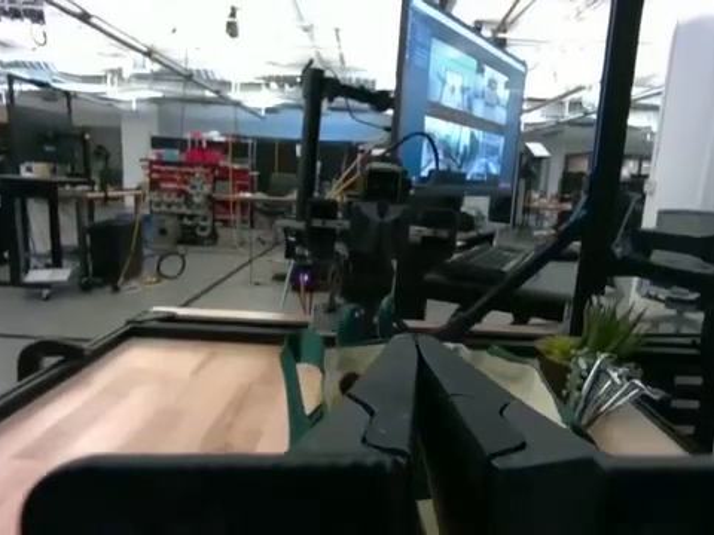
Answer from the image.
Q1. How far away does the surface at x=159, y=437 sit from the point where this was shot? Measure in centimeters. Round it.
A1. About 41 cm.

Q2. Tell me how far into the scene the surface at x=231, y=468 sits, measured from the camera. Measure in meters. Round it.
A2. Maybe 0.04 m.

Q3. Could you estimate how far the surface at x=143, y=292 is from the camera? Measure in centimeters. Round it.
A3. I'd say 302 cm.

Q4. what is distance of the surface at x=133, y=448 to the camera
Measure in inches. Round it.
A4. Roughly 16 in.

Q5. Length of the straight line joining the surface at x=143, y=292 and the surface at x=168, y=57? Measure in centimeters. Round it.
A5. Straight line: 232 cm.

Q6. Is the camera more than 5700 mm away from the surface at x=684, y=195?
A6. no

